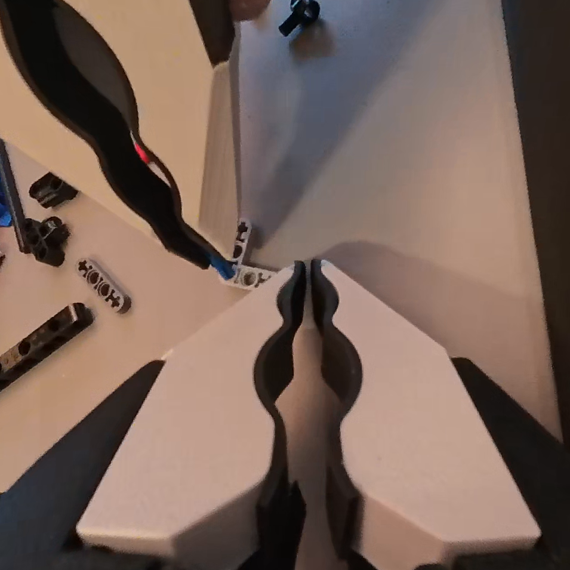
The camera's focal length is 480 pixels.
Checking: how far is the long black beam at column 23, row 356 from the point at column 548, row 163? around 18.8 centimeters
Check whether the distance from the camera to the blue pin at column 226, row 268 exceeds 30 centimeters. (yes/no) no
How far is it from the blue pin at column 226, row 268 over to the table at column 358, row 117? around 6.6 centimeters
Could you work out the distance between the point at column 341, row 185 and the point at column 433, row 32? around 5.7 centimeters
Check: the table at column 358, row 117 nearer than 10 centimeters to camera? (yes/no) no
